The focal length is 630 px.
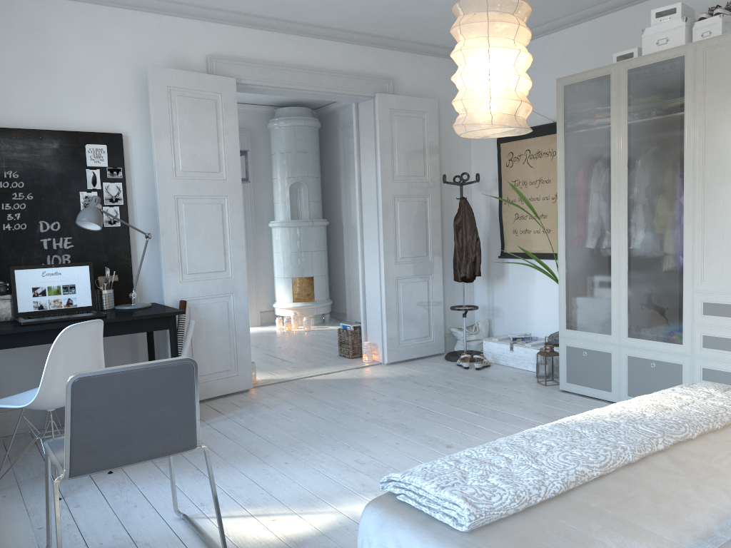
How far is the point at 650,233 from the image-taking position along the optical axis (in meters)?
6.20

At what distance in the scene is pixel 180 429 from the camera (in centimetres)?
224

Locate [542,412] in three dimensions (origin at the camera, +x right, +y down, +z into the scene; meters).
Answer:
(1.13, 0.81, 4.02)

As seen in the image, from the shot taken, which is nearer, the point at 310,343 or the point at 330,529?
the point at 330,529

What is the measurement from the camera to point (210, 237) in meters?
4.57

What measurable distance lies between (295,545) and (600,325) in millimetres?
4791

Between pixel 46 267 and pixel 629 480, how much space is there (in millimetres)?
3389

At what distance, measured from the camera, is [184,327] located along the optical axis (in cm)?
430

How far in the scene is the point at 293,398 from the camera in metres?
4.60

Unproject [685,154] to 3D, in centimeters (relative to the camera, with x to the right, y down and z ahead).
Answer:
(183, -75, 362)

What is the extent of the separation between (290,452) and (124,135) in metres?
2.44

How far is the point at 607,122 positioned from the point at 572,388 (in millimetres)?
3899

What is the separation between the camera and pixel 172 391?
218 cm

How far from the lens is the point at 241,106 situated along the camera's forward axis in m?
7.87

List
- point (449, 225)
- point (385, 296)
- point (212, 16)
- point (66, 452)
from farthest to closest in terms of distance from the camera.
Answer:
point (449, 225) → point (385, 296) → point (212, 16) → point (66, 452)

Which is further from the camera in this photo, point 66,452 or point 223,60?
point 223,60

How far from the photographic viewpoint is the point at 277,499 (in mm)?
2874

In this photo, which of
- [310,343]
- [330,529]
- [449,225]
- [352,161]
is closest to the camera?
[330,529]

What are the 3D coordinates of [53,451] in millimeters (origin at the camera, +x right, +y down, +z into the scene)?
(-1138, 604, 2306)

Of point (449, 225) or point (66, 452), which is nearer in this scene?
point (66, 452)

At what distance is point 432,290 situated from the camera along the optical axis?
5.81 meters

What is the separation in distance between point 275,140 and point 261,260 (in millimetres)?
1545

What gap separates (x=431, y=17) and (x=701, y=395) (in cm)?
373
